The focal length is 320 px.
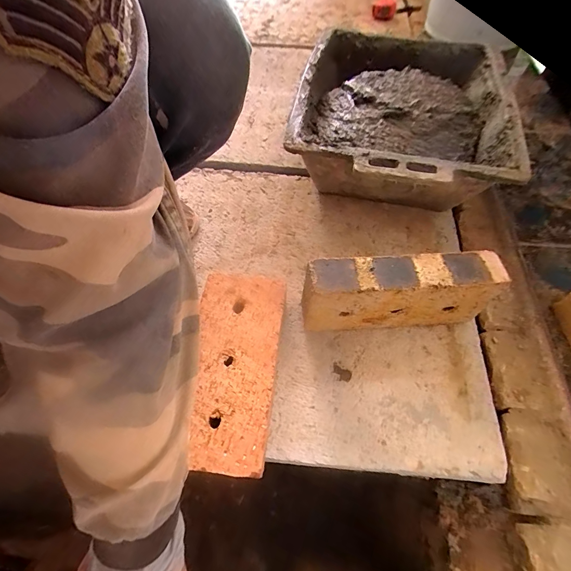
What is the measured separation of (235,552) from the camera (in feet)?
2.287

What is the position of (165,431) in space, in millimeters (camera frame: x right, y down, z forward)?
(-86, 104, 231)

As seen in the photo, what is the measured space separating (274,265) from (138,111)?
375mm

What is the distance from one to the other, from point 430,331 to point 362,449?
19.2 centimetres

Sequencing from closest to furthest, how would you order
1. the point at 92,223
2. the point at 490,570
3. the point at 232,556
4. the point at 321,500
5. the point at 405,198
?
1. the point at 92,223
2. the point at 490,570
3. the point at 405,198
4. the point at 232,556
5. the point at 321,500

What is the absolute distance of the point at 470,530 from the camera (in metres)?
0.397

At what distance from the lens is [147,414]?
0.690ft

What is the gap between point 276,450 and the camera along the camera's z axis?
0.381m

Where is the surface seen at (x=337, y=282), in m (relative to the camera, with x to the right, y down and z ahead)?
(0.060, -0.004, 0.379)

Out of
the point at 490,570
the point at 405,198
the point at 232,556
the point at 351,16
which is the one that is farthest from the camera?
the point at 351,16

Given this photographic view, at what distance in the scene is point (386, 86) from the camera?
59.3 cm

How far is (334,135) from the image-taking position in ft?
1.864

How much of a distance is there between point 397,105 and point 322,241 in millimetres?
288

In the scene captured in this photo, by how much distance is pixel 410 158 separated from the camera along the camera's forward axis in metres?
0.462

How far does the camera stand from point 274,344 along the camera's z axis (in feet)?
1.293

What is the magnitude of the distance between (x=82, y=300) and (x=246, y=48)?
0.713ft

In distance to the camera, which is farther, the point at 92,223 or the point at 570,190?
the point at 570,190

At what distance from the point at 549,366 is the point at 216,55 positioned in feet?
1.686

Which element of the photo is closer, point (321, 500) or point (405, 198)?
point (405, 198)

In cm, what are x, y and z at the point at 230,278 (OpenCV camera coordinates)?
(-7.5, -0.9, 44.4)

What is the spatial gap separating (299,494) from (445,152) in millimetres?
817

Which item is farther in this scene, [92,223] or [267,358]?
[267,358]

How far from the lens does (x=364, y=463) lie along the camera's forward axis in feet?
1.229
